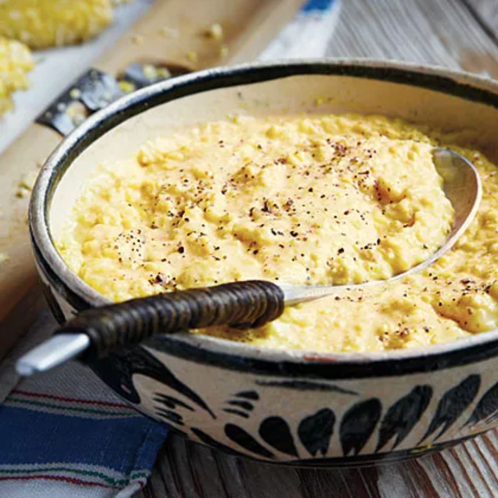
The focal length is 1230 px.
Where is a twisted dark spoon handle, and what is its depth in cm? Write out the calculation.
Position in the image: (177, 314)
Endpoints: (58, 332), (283, 296)
Apparent span = √((283 − 58)² + (332 − 296)²) = 228 px
Real span ≈ 8.8 cm
Distance = focal length × real span ÷ apparent span = 1230 × 8.8 ÷ 228 = 47.5 cm
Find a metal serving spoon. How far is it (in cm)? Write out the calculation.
Position in the image: (228, 298)
Endpoints: (19, 371), (479, 200)
Apparent span = √((479 − 19)² + (371 − 200)²) = 491 px
Real span ≈ 19.1 cm
Distance = focal length × real span ÷ apparent span = 1230 × 19.1 ÷ 491 = 47.8 cm
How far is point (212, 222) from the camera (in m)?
0.613
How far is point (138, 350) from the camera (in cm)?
49.3
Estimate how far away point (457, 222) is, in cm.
62.5
